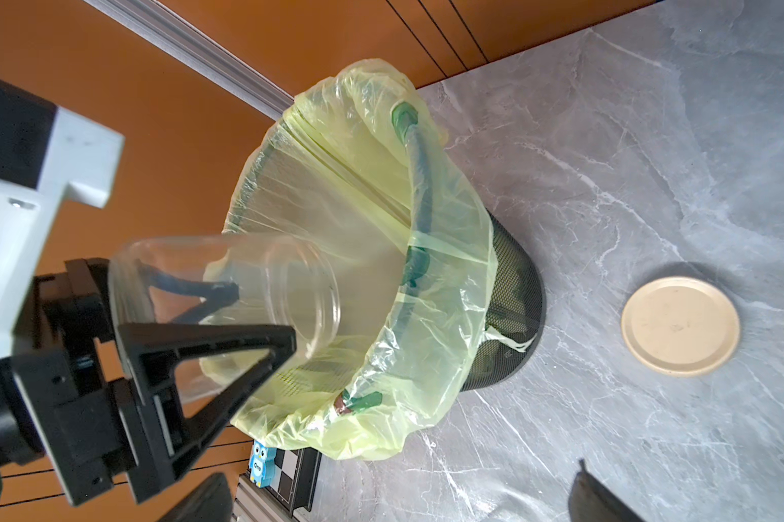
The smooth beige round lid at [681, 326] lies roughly 316 mm from the fingertips.
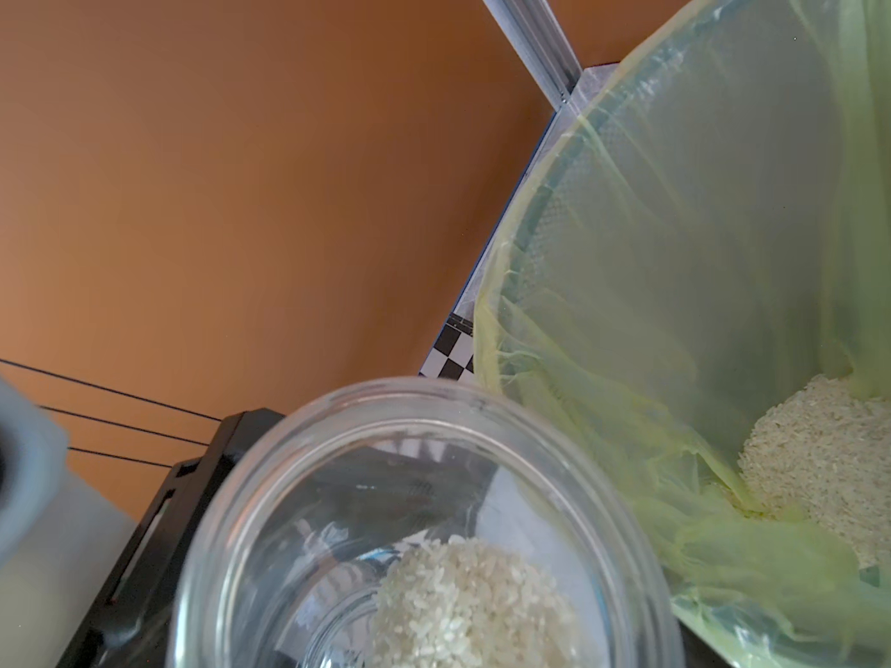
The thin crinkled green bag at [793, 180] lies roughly 265 mm from the fingertips.
